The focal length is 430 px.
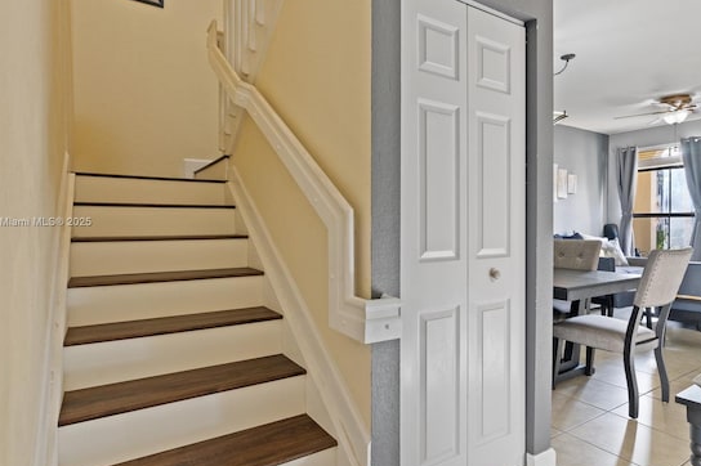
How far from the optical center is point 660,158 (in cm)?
739

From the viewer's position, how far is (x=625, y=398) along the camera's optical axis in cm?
295

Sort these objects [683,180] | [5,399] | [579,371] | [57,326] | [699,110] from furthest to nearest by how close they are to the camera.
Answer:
[683,180], [699,110], [579,371], [57,326], [5,399]

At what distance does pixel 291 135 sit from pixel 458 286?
944 millimetres

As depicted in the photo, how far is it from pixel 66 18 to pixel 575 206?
7.58 m

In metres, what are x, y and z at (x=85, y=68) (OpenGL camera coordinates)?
(-2.06, 1.28, -3.28)

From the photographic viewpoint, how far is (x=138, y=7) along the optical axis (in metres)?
3.50

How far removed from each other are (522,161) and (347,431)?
1374 mm

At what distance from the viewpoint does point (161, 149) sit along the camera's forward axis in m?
3.66

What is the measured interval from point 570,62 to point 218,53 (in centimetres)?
364

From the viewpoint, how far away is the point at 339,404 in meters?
1.62

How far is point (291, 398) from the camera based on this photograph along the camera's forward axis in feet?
5.79

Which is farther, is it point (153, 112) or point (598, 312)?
point (598, 312)

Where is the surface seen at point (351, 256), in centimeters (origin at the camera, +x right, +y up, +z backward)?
(0, -8, -151)

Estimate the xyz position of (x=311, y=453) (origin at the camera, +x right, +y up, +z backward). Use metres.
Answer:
(-0.14, -0.78, -1.54)

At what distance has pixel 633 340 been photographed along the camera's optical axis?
8.87ft

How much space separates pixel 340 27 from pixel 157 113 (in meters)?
2.59

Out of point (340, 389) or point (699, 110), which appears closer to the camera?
point (340, 389)

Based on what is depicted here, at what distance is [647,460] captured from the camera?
2.19 meters

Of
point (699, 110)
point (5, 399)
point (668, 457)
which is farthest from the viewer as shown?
point (699, 110)

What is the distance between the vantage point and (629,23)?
11.8 feet

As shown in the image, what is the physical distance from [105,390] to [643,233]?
28.3 ft

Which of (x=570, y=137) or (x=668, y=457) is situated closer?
(x=668, y=457)
